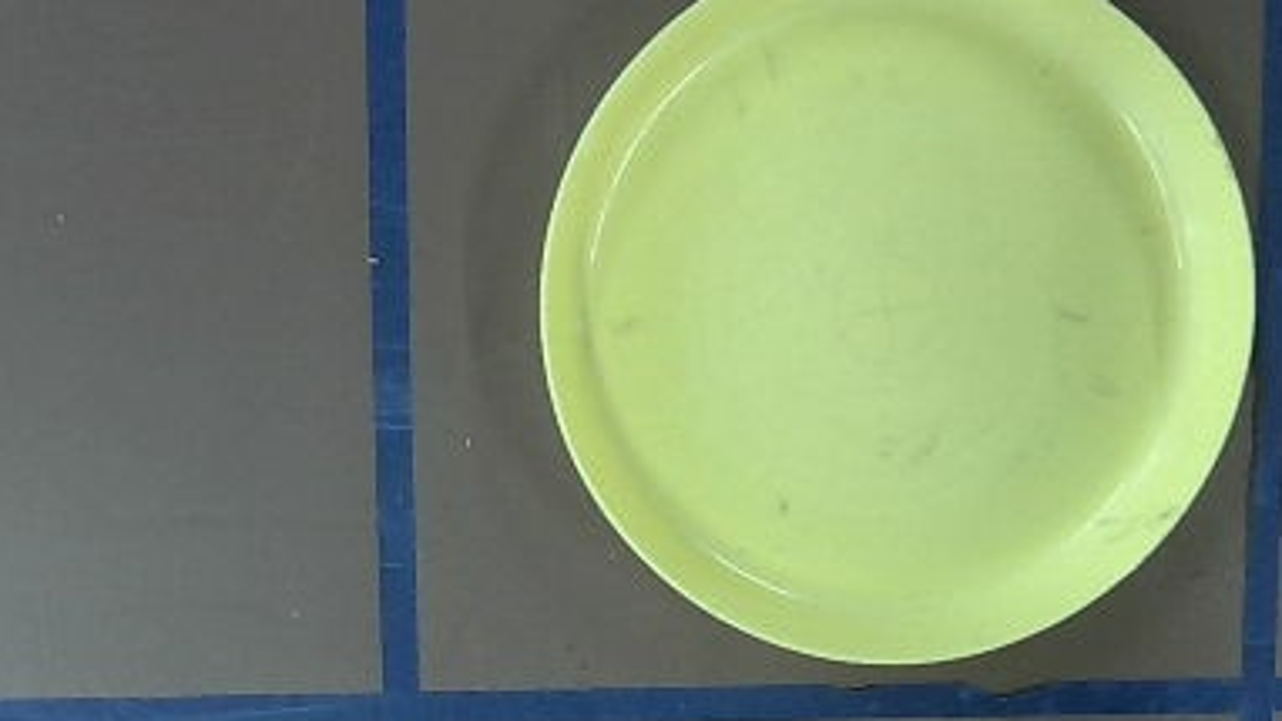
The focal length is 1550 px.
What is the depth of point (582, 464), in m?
0.402
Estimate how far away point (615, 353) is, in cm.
41.0
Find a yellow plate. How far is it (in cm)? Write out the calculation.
Location: (894, 263)
Opposite edges: (541, 300), (1250, 300)
Apparent size = 1250 - 541 = 709 px
Real size ≈ 18.7 cm
Depth = focal length * real size / apparent size = 1550 * 18.7 / 709 = 40.9 cm
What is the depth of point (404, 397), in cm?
41.2
